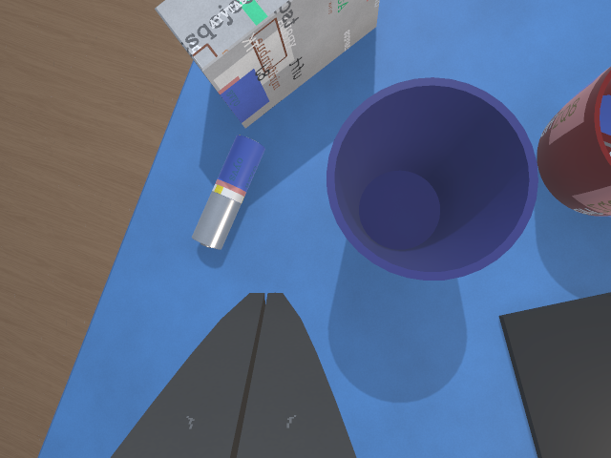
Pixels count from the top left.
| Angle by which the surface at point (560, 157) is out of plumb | 3° |
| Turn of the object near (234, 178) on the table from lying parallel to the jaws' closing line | 66° |
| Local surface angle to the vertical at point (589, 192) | 2° |
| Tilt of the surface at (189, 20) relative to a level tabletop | 0° |
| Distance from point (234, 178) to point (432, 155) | 10.7 centimetres |
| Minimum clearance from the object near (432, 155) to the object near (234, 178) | 5.7 centimetres |
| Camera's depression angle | 82° |
